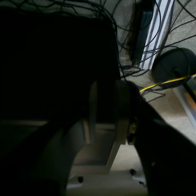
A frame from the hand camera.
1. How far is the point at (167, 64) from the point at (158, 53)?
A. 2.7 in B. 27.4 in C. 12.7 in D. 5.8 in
A. 2.7 in
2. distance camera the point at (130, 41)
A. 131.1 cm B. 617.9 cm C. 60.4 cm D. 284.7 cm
C. 60.4 cm
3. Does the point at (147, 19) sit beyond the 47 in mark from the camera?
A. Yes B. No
B. No
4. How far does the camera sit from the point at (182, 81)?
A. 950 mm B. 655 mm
B. 655 mm
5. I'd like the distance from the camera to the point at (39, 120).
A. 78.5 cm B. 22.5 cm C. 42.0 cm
B. 22.5 cm
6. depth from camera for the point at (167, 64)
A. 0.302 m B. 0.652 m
B. 0.652 m
